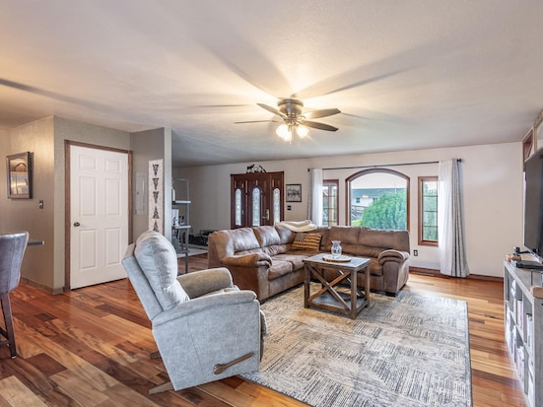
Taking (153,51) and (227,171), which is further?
(227,171)

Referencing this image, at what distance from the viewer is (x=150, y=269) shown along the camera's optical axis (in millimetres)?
1855

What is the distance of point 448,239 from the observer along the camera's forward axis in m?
5.01

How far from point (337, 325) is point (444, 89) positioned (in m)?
2.51

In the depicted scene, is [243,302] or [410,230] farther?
[410,230]

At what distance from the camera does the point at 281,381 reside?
2070 millimetres

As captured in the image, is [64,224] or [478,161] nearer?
[64,224]

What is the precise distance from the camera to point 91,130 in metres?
4.33

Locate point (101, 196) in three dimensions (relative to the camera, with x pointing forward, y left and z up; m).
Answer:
(4.47, 2.51, 0.10)

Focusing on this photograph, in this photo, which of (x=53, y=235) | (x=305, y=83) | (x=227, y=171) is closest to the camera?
(x=305, y=83)

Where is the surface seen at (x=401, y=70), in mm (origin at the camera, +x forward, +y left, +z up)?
(2219, -1020, 1040)

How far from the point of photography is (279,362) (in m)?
2.32

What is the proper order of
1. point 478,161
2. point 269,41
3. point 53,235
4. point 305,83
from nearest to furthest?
point 269,41 → point 305,83 → point 53,235 → point 478,161

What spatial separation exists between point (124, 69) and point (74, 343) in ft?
7.83

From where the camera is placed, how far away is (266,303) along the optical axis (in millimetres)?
3718

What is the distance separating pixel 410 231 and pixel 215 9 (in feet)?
17.5

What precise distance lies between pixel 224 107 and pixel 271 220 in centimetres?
452

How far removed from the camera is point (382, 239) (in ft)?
15.0

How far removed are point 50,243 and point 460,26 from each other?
16.1 feet

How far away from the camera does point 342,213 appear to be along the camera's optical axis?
20.9 ft

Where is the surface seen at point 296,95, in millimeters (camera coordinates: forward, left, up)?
(2789, -243, 1042)

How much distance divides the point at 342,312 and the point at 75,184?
3.93m

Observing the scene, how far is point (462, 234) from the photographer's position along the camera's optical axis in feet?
16.3
